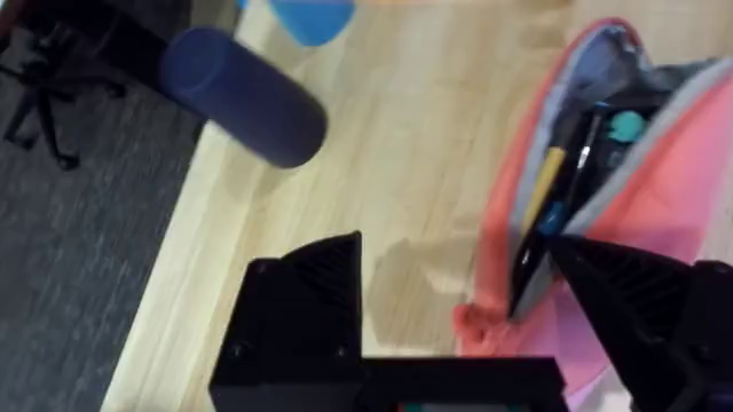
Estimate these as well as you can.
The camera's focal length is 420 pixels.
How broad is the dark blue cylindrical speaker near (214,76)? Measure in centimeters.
5.6 centimetres
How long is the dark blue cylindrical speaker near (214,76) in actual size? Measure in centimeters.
13.4 centimetres
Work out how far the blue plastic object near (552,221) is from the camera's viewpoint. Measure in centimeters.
24.8 centimetres
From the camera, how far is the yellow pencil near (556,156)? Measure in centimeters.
24.9 centimetres
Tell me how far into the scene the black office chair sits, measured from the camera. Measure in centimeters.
210.0 centimetres
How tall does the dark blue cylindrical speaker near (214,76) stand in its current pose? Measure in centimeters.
12.1 centimetres
